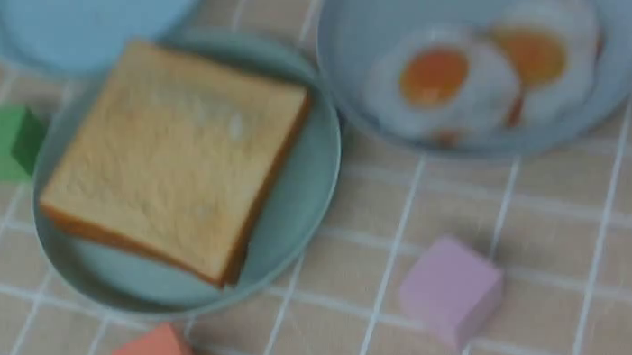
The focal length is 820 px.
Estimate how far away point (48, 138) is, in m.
0.502
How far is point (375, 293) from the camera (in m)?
0.424
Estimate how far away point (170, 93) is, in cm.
45.9
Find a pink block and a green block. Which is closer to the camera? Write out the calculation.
Pink block: pixel (453, 282), depth ≈ 38.0 cm
Green block: pixel (4, 136), depth ≈ 49.5 cm
Depths: 38.0 < 49.5
Closer to the camera: pink block
